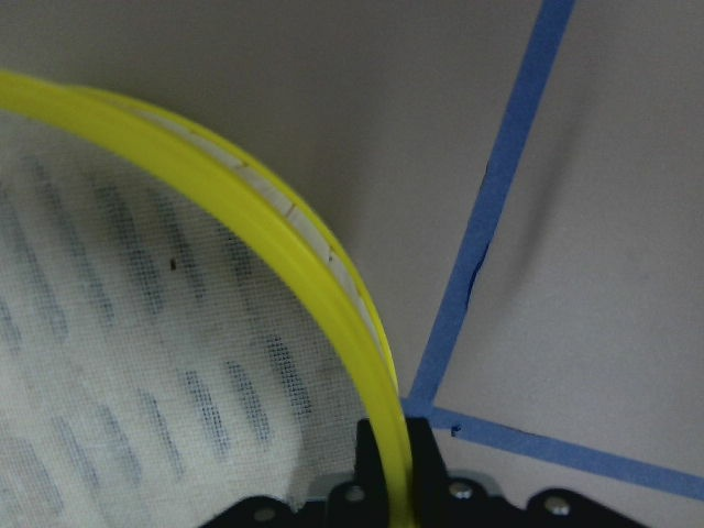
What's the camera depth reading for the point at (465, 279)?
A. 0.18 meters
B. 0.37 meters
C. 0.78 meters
A

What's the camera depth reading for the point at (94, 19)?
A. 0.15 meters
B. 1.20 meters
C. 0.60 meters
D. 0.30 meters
A

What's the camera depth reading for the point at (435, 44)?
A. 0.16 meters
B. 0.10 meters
A

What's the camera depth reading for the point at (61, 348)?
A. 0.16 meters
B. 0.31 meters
A

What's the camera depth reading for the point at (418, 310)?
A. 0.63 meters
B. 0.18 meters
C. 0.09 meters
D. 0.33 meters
B

